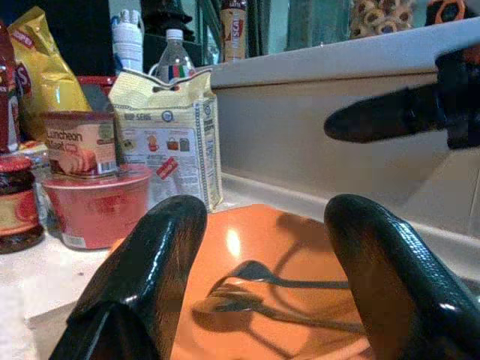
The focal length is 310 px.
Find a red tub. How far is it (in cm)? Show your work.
Position in the image: (97, 203)
Edge pixels: (96, 177), (106, 248)
Size in pixels = √((106 - 96)² + (248 - 177)²) = 72 px
Actual size ≈ 6.7 cm
Distance = focal length × actual size / size in pixels = 310 × 6.7 / 72 = 28.8 cm
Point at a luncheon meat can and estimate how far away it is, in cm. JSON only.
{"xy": [78, 142], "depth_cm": 28.0}
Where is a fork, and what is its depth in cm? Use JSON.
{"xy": [241, 303], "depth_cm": 20.7}
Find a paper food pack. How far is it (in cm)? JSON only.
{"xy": [169, 136], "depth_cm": 32.1}
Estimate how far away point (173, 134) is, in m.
0.320
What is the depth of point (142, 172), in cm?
31.6
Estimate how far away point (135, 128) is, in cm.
32.5
